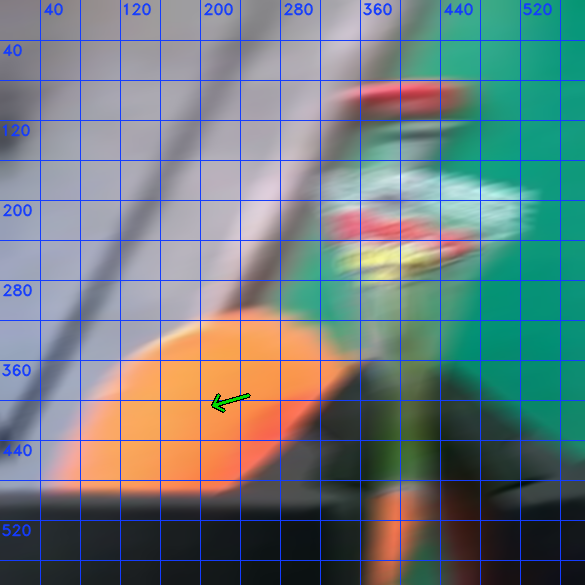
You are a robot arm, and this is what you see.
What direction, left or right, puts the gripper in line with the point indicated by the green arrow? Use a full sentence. To grasp the point indicated by the green arrow, the jaws have to slide left.
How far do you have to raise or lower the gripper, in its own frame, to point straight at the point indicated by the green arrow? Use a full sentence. In the wrist view, the vertical jog that puts the tool tip in line with the point indicated by the green arrow is 108 mm down.
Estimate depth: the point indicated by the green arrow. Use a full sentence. The point indicated by the green arrow is at a depth of 304 mm.
